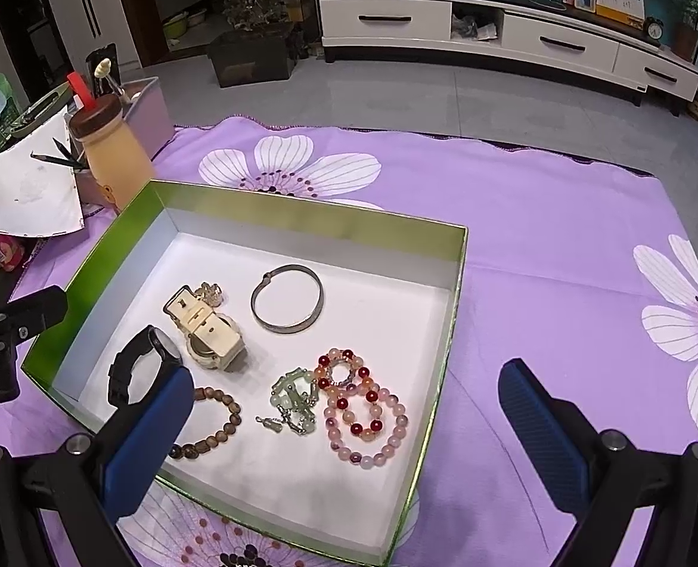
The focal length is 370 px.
[request] Need depth of the yellow bear bottle at column 112, row 150 from the camera. I need it in centimeters. Tell me briefly.
[reply] Estimated at 30.5cm.
[request] From this vantage point, how far off is the cream watch at column 208, row 329 in centimeters? Tell me briefly.
[reply] I'd say 21.9cm.
[request] Guess how far the black watch at column 139, row 363 is from the lens. I need it in centimeters. Tell me briefly.
[reply] It's 26.6cm away.
[request] Find the depth of the white floor at column 393, row 319. I need it in centimeters. Tell me briefly.
[reply] 27.6cm from the camera.
[request] Does the point at column 216, row 44 sit beyond the 200cm mark from the camera?
[reply] No.
